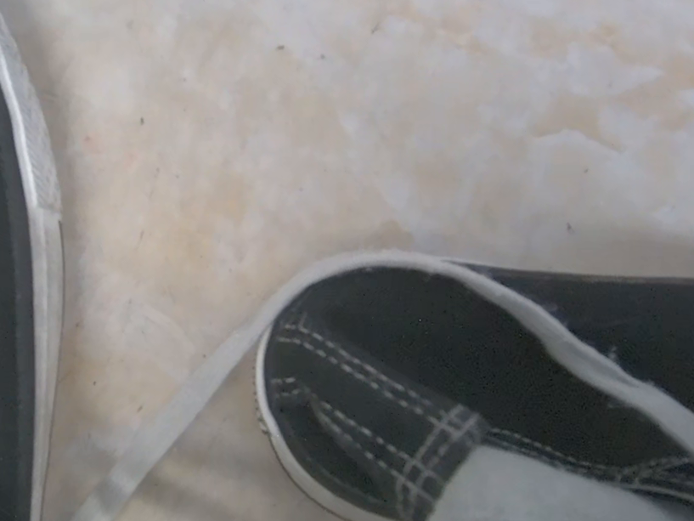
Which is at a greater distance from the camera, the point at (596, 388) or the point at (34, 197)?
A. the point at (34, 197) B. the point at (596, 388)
B. the point at (596, 388)
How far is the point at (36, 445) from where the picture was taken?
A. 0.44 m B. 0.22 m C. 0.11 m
C. 0.11 m
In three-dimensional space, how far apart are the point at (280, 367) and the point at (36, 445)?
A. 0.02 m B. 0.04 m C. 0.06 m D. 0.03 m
C. 0.06 m
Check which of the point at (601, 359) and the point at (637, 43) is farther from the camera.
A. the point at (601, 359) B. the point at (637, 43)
B. the point at (637, 43)
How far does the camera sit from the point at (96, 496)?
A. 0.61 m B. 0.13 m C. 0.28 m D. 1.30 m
B. 0.13 m
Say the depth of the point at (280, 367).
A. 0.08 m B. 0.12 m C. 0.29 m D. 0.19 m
B. 0.12 m
